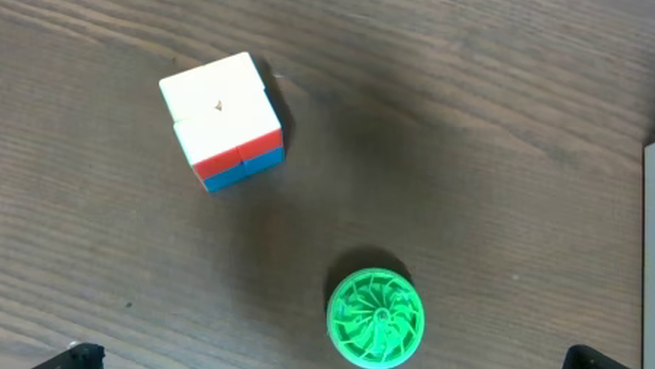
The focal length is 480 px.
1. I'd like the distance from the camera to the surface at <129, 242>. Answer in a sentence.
The estimated depth of the surface at <129, 242> from the camera is 0.267 metres.
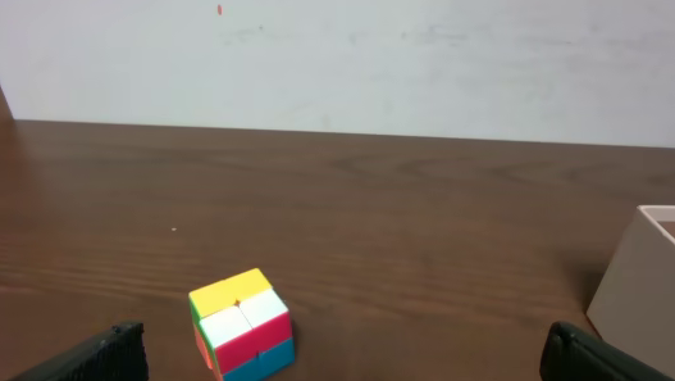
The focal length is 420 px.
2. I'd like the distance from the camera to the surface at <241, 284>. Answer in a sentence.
The estimated depth of the surface at <241, 284> from the camera is 0.271 metres.
